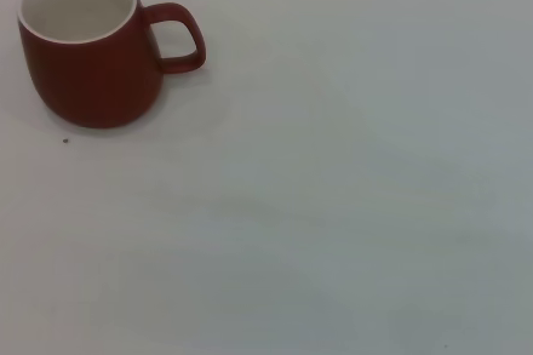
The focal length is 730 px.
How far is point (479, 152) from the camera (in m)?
0.58
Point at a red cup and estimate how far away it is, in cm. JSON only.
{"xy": [92, 68], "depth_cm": 50.7}
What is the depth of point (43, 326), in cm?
48.6
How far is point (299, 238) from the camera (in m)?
0.53
